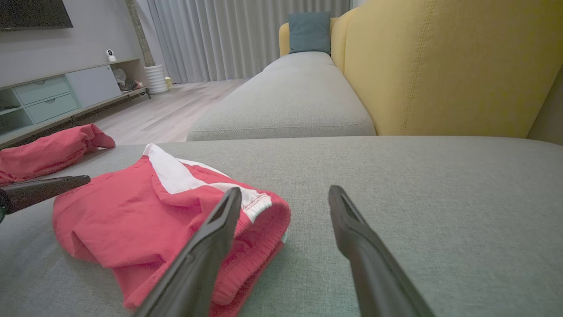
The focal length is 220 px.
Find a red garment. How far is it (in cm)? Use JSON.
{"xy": [38, 159], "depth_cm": 35.8}
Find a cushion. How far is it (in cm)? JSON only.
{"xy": [309, 24], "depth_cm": 235.3}
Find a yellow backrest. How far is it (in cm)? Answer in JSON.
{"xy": [452, 62], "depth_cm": 40.5}
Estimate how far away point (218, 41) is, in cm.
338.2
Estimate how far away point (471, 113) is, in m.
0.443
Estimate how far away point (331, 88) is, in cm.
80.3
